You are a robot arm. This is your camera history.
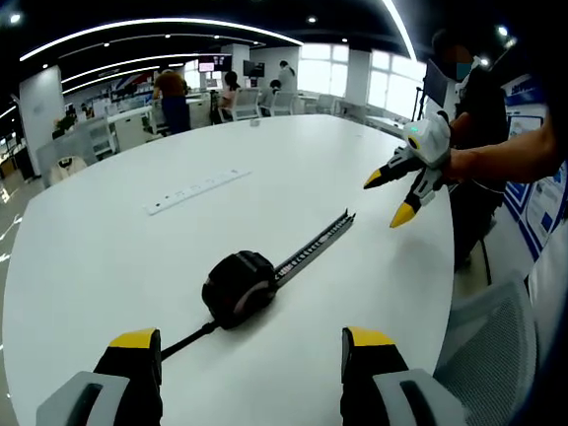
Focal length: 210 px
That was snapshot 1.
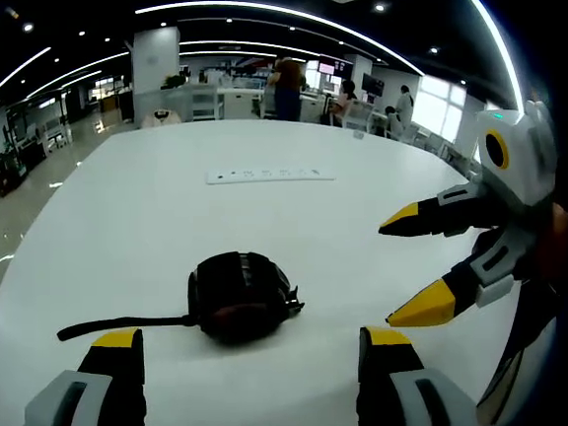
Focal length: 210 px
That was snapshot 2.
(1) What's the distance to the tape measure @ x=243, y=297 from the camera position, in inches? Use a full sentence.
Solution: In this image, the depth of the tape measure @ x=243, y=297 is roughly 5.5 inches.
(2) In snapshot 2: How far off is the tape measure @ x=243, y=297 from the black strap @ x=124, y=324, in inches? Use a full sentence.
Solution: From the black strap @ x=124, y=324 to the tape measure @ x=243, y=297 it is 5.9 inches.
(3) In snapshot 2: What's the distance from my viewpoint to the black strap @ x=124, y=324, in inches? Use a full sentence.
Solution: The z-distance from the camera to the black strap @ x=124, y=324 is 5.9 inches.
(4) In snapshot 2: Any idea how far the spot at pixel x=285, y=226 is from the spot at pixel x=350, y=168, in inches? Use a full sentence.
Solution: The distance separating the spot at pixel x=285, y=226 and the spot at pixel x=350, y=168 is roughly 13.9 inches.
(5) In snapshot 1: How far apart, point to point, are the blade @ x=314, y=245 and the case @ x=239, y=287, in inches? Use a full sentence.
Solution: The actual distance between the blade @ x=314, y=245 and the case @ x=239, y=287 is close to 7.1 inches.
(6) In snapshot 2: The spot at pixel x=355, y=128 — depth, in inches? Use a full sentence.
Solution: The spot at pixel x=355, y=128 lies at roughly 110.0 inches from the camera.
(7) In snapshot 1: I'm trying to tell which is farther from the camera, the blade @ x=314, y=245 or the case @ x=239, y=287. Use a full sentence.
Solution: Measured from the camera, the farther of the blade @ x=314, y=245 and the case @ x=239, y=287 is the blade.
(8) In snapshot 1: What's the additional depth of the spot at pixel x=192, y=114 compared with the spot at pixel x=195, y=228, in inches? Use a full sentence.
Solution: Along the optical axis, the spot at pixel x=192, y=114 lies beyond the spot at pixel x=195, y=228 by 97.8 inches.
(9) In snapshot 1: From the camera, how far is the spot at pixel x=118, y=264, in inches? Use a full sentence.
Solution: From where the picture was taken, the spot at pixel x=118, y=264 is about 10.2 inches away.
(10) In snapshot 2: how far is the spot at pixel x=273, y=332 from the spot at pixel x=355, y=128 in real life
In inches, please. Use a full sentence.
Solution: The 3D distance between the spot at pixel x=355, y=128 and the spot at pixel x=273, y=332 comes to 123.5 inches.
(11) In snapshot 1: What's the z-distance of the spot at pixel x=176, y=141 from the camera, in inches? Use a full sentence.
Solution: The spot at pixel x=176, y=141 appears at a camera distance of 30.9 inches.
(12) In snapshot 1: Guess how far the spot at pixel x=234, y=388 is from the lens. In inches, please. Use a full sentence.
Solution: From the lens, the spot at pixel x=234, y=388 is about 6.3 inches away.
